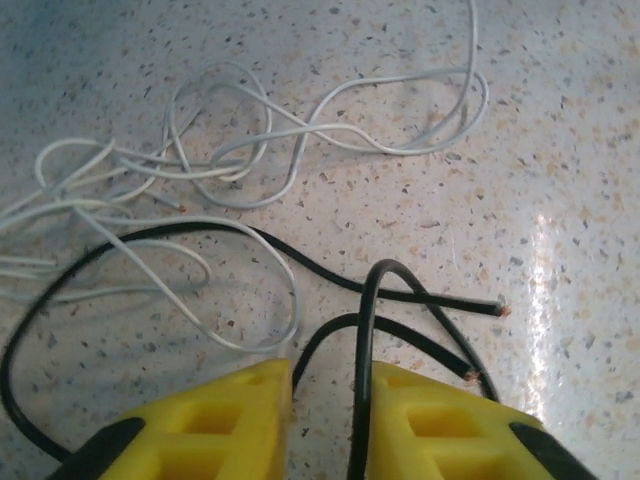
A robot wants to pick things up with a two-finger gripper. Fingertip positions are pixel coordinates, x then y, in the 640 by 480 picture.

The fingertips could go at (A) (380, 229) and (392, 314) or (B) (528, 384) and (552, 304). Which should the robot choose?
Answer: A

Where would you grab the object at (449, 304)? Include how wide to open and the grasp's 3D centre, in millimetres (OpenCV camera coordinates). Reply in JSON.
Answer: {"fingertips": [[313, 244], [564, 345]], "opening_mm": 81, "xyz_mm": [35, 16, 120]}

